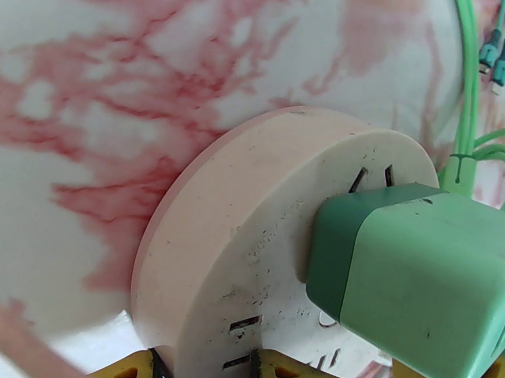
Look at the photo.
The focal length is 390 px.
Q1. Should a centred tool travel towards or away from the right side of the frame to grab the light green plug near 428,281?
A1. towards

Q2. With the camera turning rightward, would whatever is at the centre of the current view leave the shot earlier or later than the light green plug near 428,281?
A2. earlier

